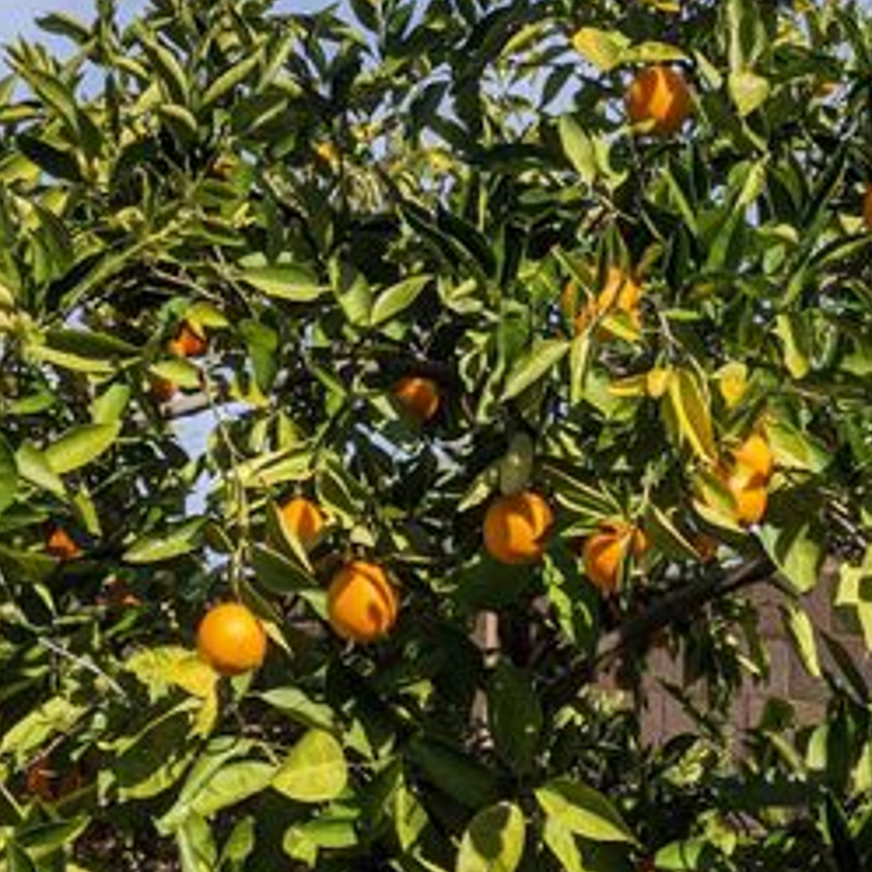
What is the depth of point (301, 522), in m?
1.727
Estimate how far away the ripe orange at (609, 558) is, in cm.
168.2
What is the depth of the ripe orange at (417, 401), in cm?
199.1
